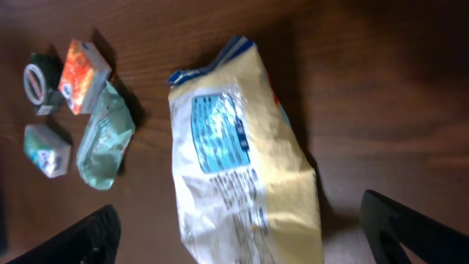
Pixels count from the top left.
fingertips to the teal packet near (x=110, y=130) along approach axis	15 centimeters
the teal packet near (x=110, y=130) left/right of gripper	Left
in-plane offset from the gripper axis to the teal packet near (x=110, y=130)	Left 13 centimeters; down 3 centimeters
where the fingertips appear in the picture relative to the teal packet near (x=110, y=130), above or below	Below
